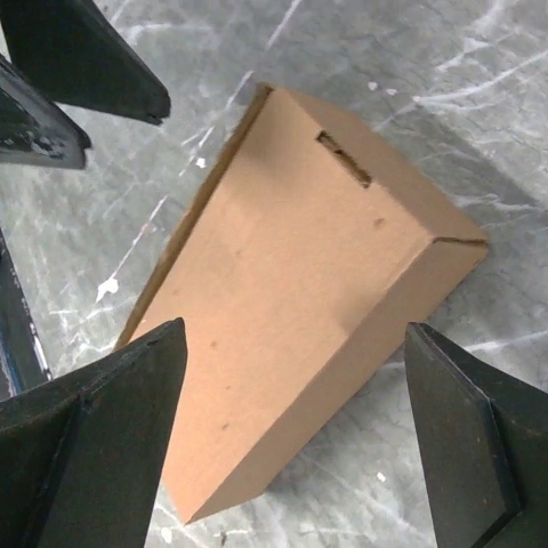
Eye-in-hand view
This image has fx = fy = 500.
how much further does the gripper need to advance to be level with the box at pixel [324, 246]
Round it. Around 0.04 meters to go.
